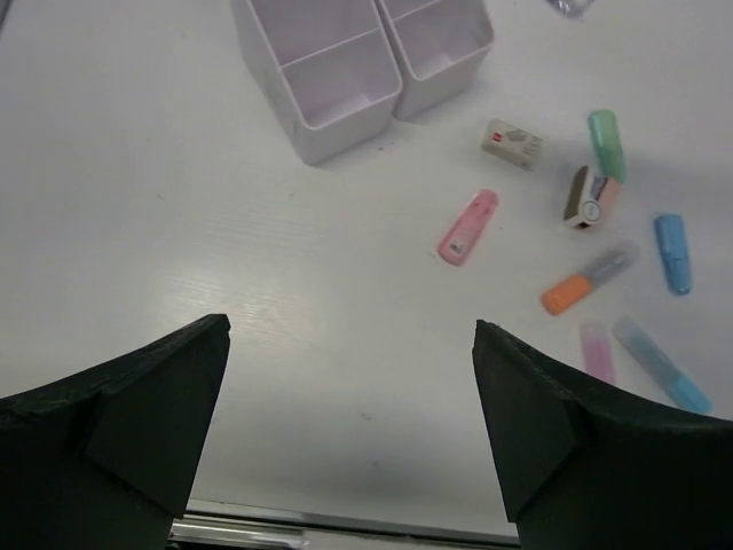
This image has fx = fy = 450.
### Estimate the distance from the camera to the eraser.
0.449m

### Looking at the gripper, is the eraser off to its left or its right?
right

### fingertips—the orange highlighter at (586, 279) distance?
0.362m

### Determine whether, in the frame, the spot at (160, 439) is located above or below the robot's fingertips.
below

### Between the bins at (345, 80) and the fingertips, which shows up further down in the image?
the fingertips

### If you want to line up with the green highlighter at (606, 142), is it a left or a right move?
right

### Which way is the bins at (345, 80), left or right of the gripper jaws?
left

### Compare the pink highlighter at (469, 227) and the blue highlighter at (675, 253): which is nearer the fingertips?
the pink highlighter

